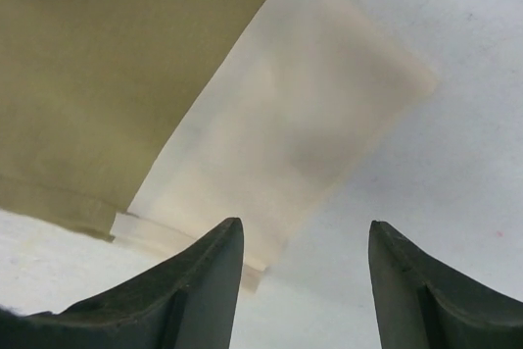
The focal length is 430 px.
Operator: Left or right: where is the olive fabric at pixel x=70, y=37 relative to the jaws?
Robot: Left.
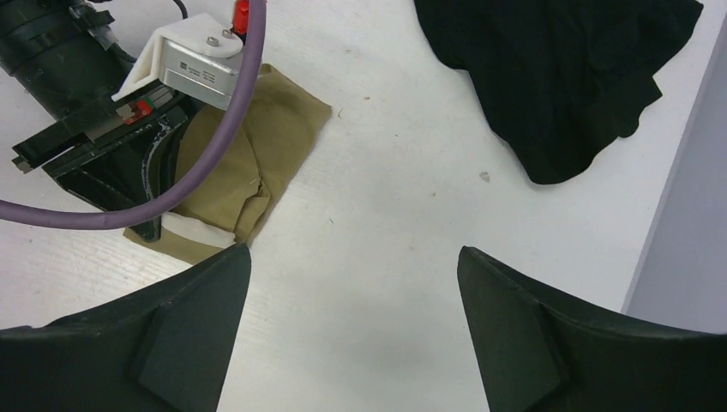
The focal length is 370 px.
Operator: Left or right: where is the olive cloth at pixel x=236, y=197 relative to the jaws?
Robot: Left.
